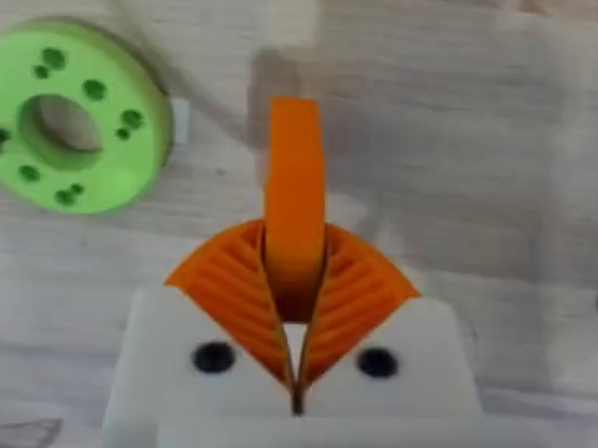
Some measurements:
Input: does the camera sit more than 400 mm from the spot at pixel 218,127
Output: No.
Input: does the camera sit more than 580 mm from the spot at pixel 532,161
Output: No.
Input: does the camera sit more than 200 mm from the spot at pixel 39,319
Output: Yes.
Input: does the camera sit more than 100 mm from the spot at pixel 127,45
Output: Yes.
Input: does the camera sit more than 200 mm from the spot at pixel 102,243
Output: Yes.
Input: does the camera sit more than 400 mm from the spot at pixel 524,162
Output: No.
